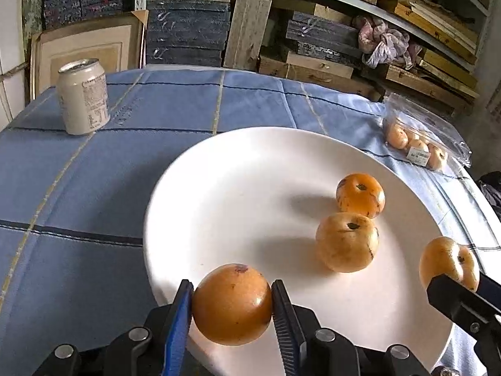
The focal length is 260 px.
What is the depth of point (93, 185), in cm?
21.7
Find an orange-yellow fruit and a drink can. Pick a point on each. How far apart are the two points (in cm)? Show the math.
Orange-yellow fruit: pixel (232, 305), depth ≈ 10.2 cm
Drink can: pixel (82, 84), depth ≈ 22.0 cm
Difference in the image plane ≈ 25.4 cm
Depth difference = 22.0 − 10.2 = 11.8 cm
Total distance = √(difference in the image plane² + depth difference²) = √(25.4² + 11.8²) = 28.0 cm
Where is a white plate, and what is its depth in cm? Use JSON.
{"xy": [248, 196], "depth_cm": 21.8}
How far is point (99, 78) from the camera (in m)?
0.234
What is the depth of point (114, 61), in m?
0.896
